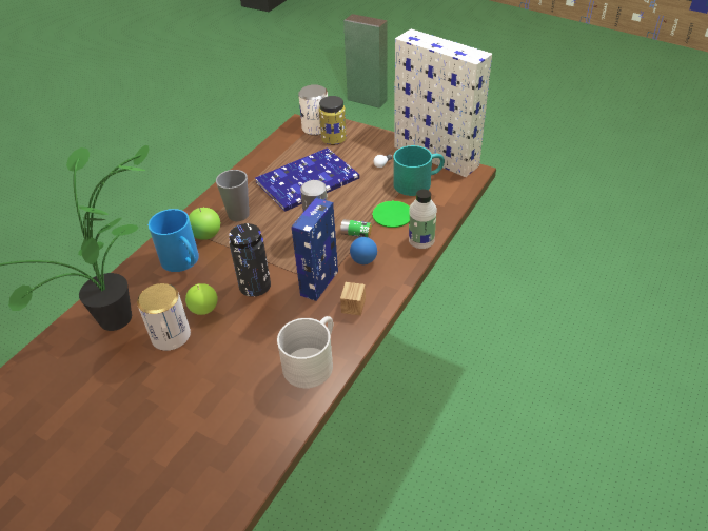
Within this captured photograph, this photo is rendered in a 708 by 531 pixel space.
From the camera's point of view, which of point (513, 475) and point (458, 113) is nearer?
point (458, 113)

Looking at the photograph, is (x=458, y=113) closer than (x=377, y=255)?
No

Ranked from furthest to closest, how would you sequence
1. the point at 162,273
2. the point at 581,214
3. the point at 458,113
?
the point at 581,214, the point at 458,113, the point at 162,273

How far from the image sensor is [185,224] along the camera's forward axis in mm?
1317

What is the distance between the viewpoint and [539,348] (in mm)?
2167

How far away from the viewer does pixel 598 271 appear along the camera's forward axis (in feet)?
7.921

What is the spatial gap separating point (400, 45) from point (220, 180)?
1.646ft

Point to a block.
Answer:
(353,298)

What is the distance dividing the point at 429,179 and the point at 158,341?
707 millimetres

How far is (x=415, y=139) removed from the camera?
1605 millimetres

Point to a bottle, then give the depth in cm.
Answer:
(423, 220), 134.0 cm

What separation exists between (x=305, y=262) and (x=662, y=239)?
1.807m

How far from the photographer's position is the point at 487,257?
248.8cm

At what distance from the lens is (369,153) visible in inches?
65.17

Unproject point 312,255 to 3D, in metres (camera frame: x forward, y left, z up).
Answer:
(1.209, 0.077, 0.019)

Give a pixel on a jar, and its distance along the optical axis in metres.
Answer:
(332, 120), 1.631 metres

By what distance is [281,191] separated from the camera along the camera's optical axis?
5.031 feet

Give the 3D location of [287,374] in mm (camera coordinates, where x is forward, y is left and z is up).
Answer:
(1139, 116, -189)

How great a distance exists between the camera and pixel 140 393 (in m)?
1.146

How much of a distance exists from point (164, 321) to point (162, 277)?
222mm
